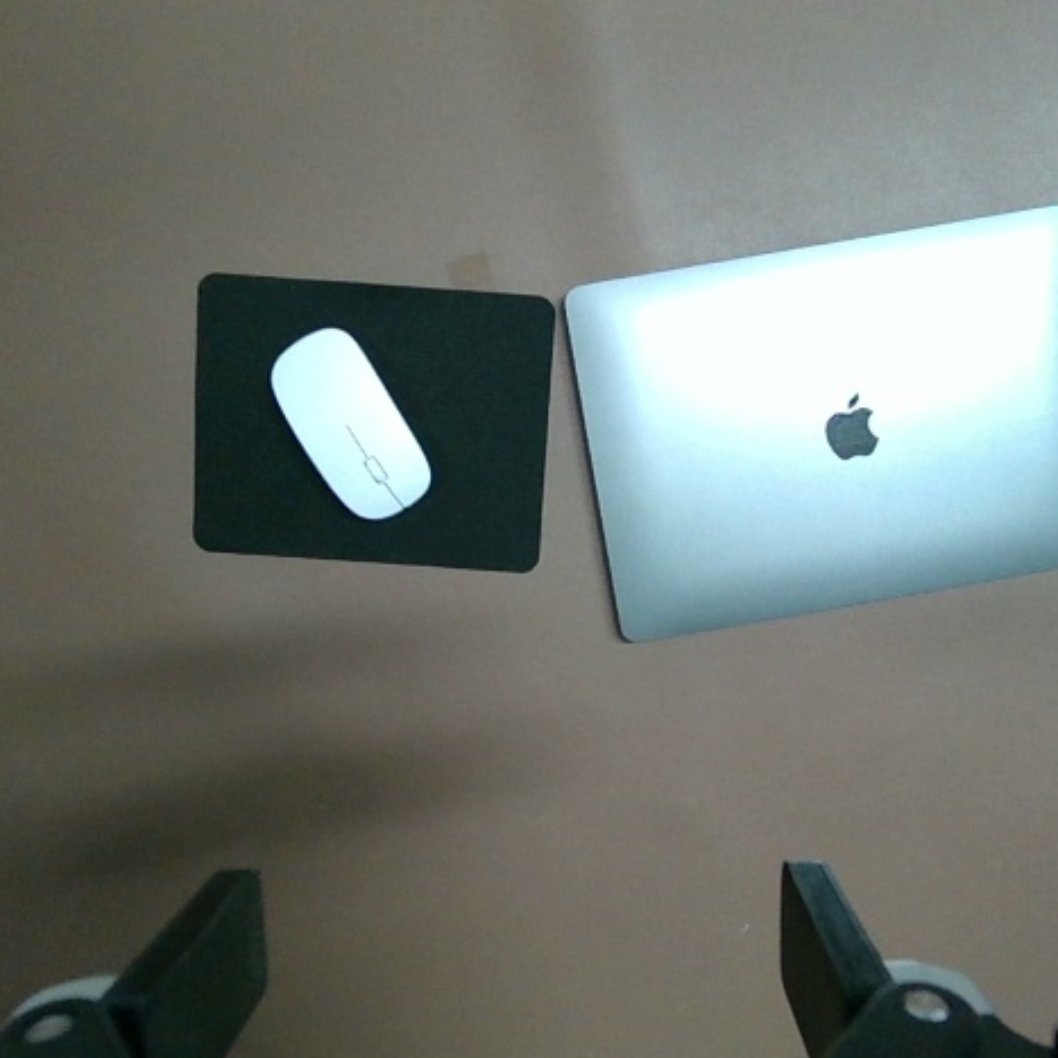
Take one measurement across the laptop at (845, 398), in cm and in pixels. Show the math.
Real span ≈ 21.0 cm
Endpoints: (819, 245), (879, 598)
Span in the image = √((879 - 819)² + (598 - 245)²) = 358 px
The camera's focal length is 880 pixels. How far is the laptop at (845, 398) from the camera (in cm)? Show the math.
Distance = focal length × real span / span in the image = 880 × 21.0 / 358 = 51.6 cm
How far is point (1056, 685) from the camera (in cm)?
54.2
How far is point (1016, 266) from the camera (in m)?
0.505
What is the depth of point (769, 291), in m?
0.504
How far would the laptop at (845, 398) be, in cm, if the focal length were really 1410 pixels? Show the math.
Distance = focal length × real span / span in the image = 1410 × 21.0 / 358 = 82.7 cm
